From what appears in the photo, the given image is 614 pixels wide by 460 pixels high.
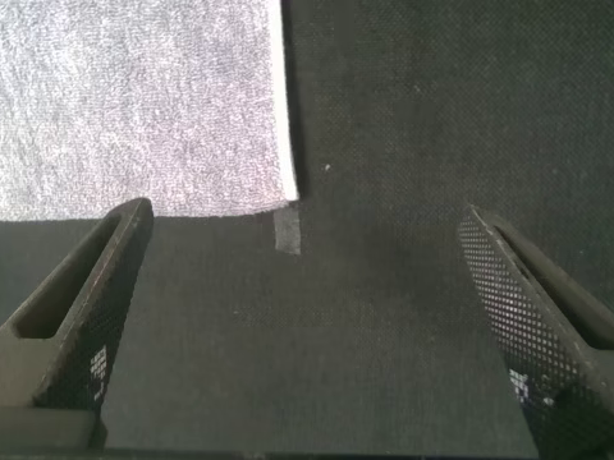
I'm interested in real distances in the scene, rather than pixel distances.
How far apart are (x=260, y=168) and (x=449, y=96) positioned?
9.7 cm

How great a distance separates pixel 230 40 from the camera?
7.85 inches

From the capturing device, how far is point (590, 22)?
18.9cm

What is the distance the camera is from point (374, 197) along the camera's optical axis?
8.56 inches

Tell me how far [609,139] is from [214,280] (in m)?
0.208

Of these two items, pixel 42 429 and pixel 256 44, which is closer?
pixel 42 429

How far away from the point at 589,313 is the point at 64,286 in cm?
10.9

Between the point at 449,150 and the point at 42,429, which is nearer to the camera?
the point at 42,429

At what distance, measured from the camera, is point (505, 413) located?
0.799ft

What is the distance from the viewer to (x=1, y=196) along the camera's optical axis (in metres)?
0.234

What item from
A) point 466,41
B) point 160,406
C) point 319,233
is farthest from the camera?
point 160,406

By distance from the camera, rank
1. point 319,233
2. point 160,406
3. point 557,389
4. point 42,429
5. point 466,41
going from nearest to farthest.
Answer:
point 42,429 < point 557,389 < point 466,41 < point 319,233 < point 160,406

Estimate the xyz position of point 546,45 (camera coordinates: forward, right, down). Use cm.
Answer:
(19.3, 10.5, -8.2)

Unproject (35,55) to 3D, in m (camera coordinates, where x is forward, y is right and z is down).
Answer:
(0.208, -0.145, -0.093)

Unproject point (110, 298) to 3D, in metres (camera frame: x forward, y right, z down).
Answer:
(0.090, -0.044, 0.015)

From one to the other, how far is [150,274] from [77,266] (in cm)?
16.2

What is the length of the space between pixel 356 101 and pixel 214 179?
83 mm

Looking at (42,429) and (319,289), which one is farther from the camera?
(319,289)

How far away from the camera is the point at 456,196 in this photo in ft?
0.700

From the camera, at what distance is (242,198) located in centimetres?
22.1

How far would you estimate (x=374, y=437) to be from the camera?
0.844ft

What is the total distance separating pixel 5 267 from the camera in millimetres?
254

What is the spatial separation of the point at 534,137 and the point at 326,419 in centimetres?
19.4
